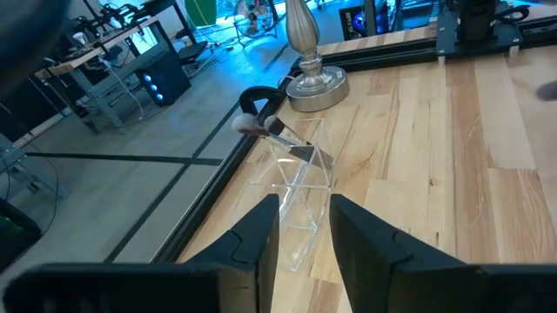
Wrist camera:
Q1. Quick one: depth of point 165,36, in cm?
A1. I'd say 368.6 centimeters.

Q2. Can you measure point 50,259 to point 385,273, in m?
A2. Close to 2.503 meters.

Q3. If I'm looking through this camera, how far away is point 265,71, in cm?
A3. Around 322.3 centimeters.

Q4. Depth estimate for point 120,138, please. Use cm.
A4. Approximately 312.7 centimeters.

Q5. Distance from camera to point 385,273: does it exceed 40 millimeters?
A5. yes

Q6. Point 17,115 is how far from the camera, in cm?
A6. 361.1 centimeters or so.

